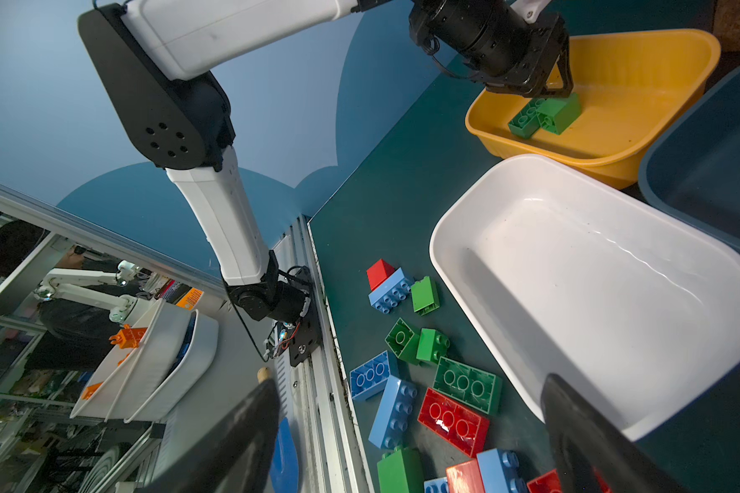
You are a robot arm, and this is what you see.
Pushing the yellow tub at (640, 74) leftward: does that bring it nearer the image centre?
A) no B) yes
B)
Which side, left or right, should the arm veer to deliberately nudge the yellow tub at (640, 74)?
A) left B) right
B)
